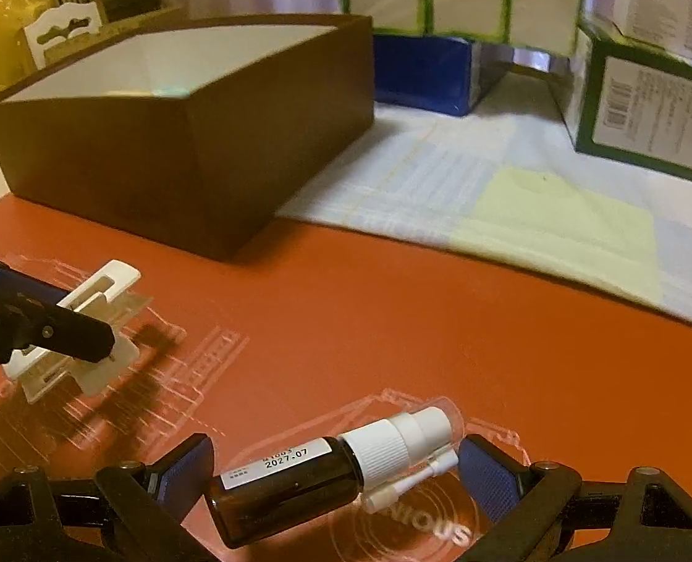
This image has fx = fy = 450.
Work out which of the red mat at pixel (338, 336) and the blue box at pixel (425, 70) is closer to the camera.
the red mat
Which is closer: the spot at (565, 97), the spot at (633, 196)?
the spot at (633, 196)
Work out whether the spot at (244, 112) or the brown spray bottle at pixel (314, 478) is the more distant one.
the spot at (244, 112)
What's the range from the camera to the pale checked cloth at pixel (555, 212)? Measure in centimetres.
32.9 cm
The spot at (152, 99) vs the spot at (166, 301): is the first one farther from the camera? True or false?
false
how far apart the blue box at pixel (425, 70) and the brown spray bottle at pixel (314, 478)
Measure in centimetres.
45.7 cm
